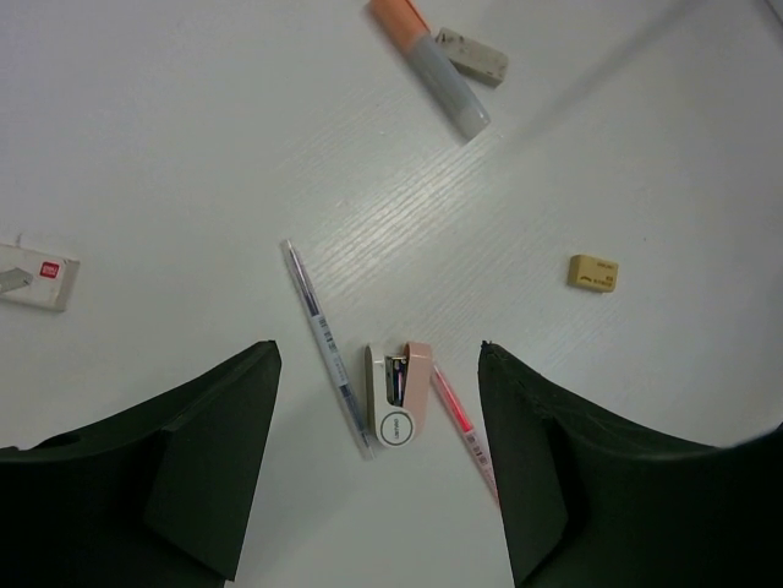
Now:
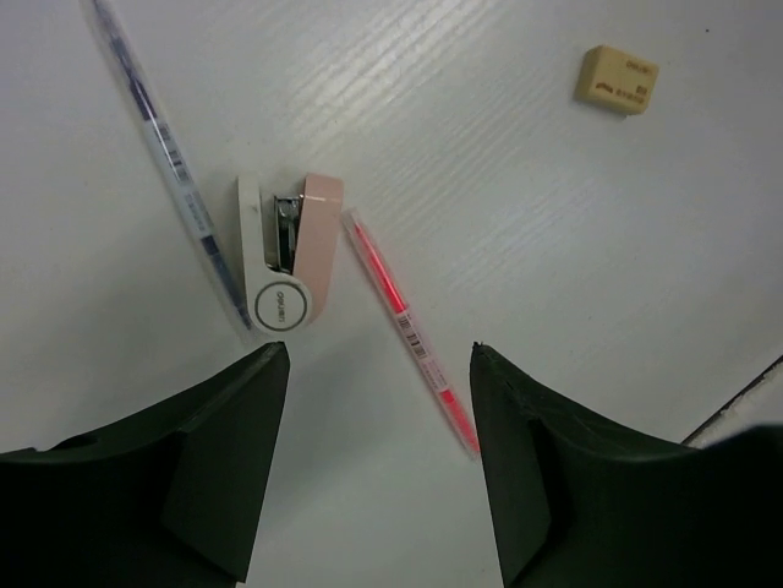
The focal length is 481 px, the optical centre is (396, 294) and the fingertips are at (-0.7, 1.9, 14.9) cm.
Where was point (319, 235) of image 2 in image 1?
[418, 380]
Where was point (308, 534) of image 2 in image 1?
out of view
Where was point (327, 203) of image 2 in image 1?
[422, 359]
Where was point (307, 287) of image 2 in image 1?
[412, 415]
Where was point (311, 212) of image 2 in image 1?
[413, 365]
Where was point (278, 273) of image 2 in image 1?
[394, 406]
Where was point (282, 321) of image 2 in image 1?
[397, 438]
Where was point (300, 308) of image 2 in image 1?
[408, 429]
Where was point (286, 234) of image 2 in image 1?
[397, 381]
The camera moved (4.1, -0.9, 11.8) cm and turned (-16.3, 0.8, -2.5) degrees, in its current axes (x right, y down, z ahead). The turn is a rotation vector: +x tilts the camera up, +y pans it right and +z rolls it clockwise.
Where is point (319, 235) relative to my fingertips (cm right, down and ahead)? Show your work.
Match in image 1: (418, 380)
Lens distortion: small
Without the rotation = (418, 380) rotated by (16.3, -0.8, 2.5) degrees = (410, 243)
Parallax in x = 410 - 319 = 91 px
Pixels from centre = 410 - 396 = 14 px
Depth = (focal length * move right - pixels from centre * move ahead) / parallax = (481 * 4.1 - 14 * 11.8) / 91 = (1972.1 - 165.2) / 91 = 1806.9 / 91 = 19.9 cm
Right of the camera = (x - centre x) * depth / focal length = (319 - 396) * 19.9 / 481 = -3.2 cm
Down from the camera = (y - centre y) * depth / focal length = (235 - 294) * 19.9 / 481 = -2.4 cm
Offset = (right, down, depth) - fingertips = (-3.2, -2.4, 19.9) - (-0.7, 1.9, 14.9) = (-2.5, -4.3, 5.0) cm
Would closing now pinch that exact spot? no
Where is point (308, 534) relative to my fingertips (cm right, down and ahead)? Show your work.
Match in image 1: out of view, so can't triangulate
Estimated depth ≈ 25.2 cm
Right of the camera = (x - centre x) * depth / focal length = (308 - 396) * 25.2 / 481 = -4.6 cm
Down from the camera = (y - centre y) * depth / focal length = (534 - 294) * 25.2 / 481 = 12.6 cm
Offset = (right, down, depth) - fingertips = (-4.6, 12.6, 25.2) - (-0.7, 1.9, 14.9) = (-3.9, 10.7, 10.3) cm
Would closing now pinch that exact spot? no
